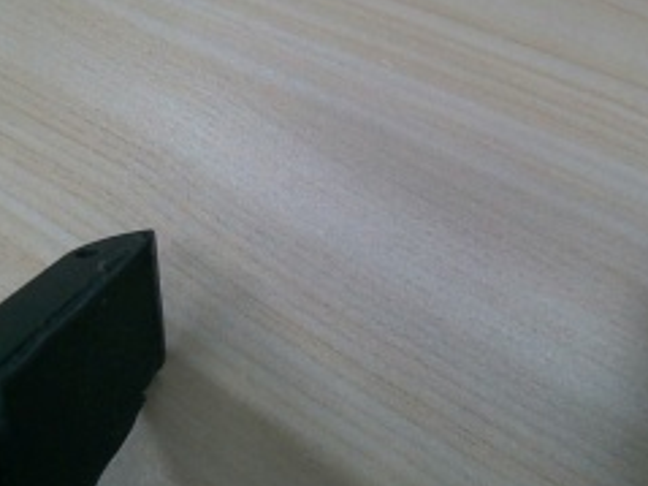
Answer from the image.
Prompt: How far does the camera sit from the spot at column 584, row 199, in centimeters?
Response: about 11.1 cm

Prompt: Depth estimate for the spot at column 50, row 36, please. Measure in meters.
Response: about 0.138 m

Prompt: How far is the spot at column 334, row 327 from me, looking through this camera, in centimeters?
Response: about 10.5 cm

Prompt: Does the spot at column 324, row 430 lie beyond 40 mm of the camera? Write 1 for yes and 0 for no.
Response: 1

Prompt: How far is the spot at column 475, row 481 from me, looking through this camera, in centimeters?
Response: about 9.3 cm

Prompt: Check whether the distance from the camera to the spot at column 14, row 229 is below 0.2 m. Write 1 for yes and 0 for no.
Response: 1

